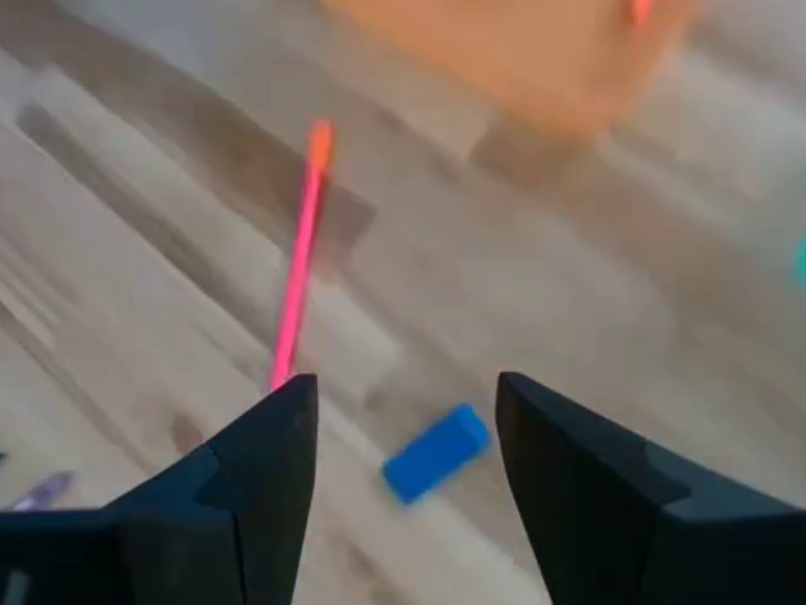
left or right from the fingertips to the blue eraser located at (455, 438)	Right.
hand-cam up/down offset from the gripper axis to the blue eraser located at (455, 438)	Down by 88 mm.
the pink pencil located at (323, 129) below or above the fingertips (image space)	Above.
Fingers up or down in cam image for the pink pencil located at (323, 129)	Up.
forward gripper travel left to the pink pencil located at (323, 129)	193 mm.
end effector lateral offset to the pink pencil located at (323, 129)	Left by 31 mm.
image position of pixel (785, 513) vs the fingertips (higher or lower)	Lower.
